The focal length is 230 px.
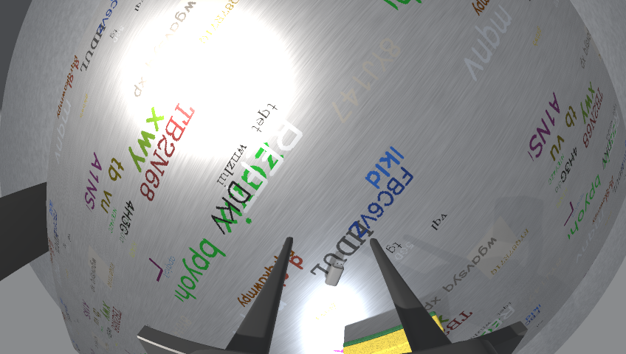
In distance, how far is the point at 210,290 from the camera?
21.9 centimetres

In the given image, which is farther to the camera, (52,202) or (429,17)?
(52,202)

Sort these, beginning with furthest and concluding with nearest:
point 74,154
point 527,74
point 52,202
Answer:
point 52,202 → point 74,154 → point 527,74

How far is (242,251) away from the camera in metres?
0.204

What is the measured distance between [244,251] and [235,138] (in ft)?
0.340

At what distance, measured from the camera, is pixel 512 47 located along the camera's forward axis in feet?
0.470

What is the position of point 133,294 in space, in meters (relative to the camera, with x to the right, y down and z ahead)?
(-0.259, 0.171, 0.238)

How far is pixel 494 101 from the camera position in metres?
0.158

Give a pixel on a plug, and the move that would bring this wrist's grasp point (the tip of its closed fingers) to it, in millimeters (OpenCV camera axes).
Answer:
[335, 273], offset (8, 45, 52)

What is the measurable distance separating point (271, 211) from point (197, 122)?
10.0 centimetres

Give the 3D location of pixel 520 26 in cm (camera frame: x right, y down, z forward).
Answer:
(21.4, -15.6, 13.6)

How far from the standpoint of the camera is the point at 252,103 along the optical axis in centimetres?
17.4

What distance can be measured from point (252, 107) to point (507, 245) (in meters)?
0.293

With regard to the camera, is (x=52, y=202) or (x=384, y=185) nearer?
(x=384, y=185)

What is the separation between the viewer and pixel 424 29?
0.495ft

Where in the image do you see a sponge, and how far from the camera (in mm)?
[384,341], 201 mm

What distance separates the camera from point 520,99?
0.507 feet

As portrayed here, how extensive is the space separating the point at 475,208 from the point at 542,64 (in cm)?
18.0

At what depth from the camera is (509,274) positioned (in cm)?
19.5
